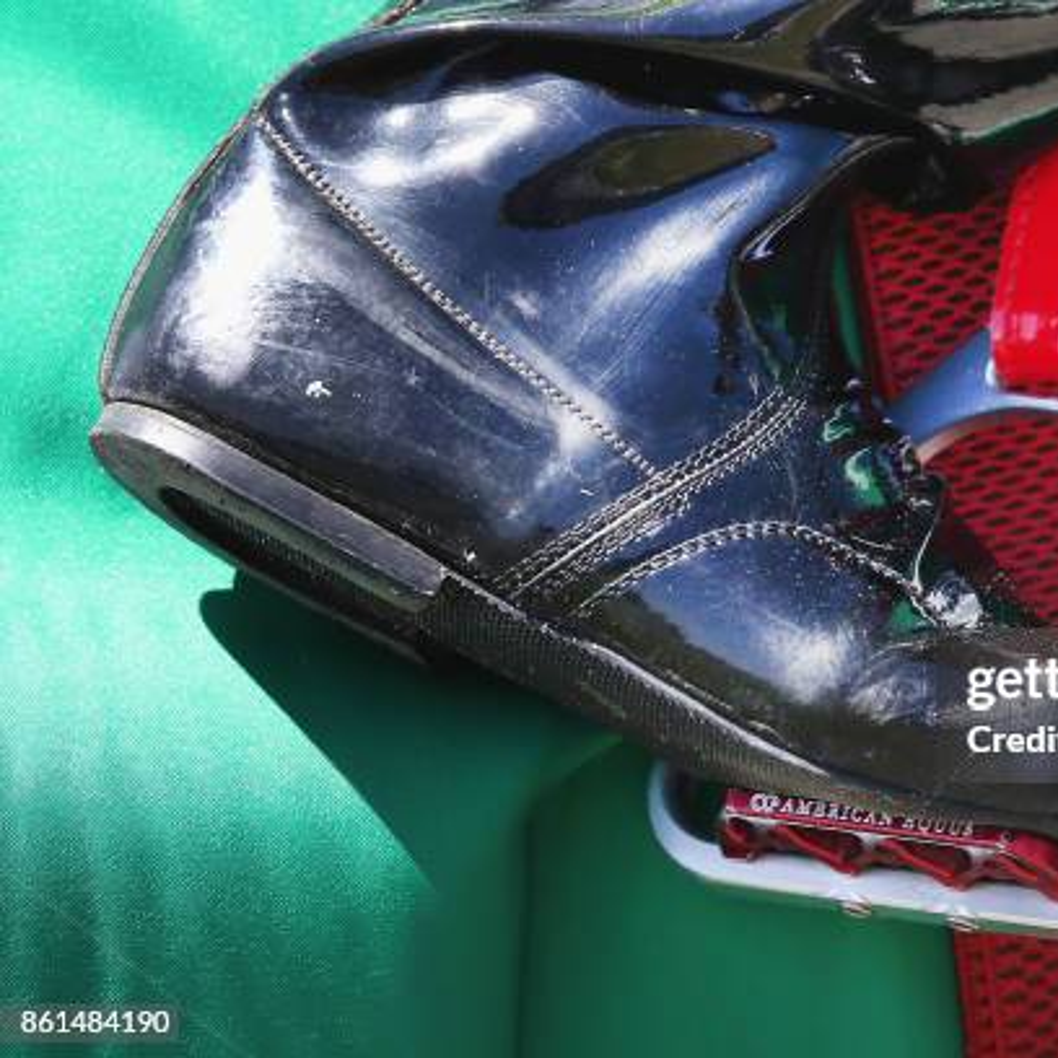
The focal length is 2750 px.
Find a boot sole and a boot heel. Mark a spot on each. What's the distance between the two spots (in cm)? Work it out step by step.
Boot sole: pixel (442, 605), depth ≈ 54.6 cm
Boot heel: pixel (273, 525), depth ≈ 53.3 cm
Difference across the image ≈ 3.5 cm
Depth difference = 54.6 − 53.3 = 1.3 cm
Distance = √(difference across the image² + depth difference²) = √(3.5² + 1.3²) = 3.7 cm
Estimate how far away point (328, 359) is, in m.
0.533
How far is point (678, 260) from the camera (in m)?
0.546
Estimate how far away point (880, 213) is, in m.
0.611
